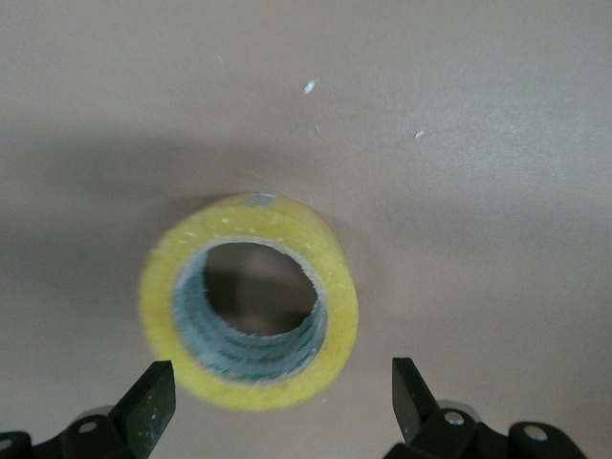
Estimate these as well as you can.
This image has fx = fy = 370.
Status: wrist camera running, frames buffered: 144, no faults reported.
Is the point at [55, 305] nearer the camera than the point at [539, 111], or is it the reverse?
The point at [539, 111], it seems.

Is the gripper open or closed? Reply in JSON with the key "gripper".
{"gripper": "open"}

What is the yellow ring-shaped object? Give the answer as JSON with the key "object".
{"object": "roll of tape"}

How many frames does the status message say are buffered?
The status message says 144 frames are buffered.

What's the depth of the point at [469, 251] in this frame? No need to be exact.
Its depth is about 22cm.

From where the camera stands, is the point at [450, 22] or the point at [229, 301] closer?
It's the point at [450, 22].

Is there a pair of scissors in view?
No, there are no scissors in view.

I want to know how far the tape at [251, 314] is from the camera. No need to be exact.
I'd estimate 23cm.

